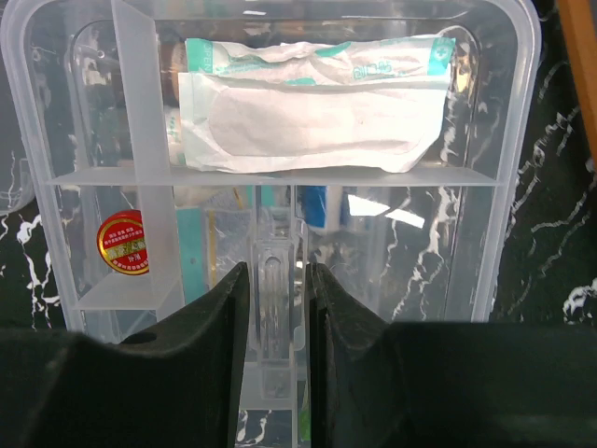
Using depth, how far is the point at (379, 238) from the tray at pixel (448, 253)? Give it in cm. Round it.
6 centimeters
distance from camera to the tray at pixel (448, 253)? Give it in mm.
329 millimeters
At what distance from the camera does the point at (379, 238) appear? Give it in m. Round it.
0.32 meters
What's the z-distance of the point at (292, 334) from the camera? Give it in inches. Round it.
6 inches
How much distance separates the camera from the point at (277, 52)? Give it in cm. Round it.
11 centimeters
